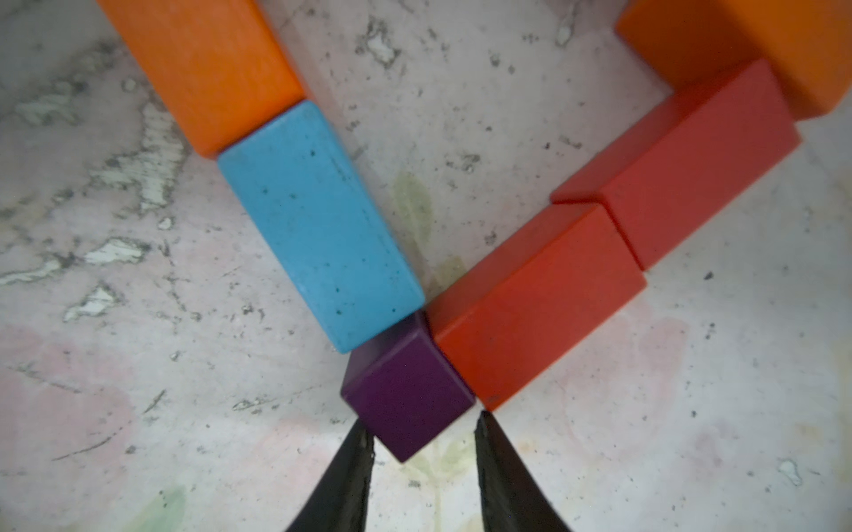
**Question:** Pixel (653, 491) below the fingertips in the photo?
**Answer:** yes

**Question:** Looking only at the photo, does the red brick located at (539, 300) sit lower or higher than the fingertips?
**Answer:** higher

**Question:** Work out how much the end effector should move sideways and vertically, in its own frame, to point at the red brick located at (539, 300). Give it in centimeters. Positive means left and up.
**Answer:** -3.3, 4.0

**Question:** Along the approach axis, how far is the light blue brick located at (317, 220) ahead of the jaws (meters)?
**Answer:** 0.010

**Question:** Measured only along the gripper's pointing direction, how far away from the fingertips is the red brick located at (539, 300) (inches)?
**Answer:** 0.4

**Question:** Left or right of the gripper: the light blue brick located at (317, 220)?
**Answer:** left

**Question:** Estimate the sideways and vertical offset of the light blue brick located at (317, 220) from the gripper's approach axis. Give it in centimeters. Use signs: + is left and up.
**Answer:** 2.7, 6.2

